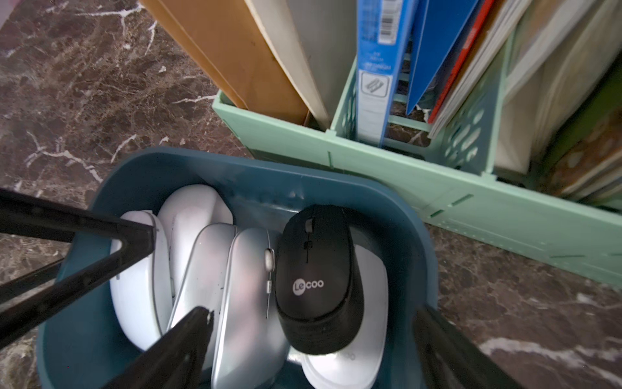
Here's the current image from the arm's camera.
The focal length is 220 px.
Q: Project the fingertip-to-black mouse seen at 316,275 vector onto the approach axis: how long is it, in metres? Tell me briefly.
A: Approx. 0.036 m.
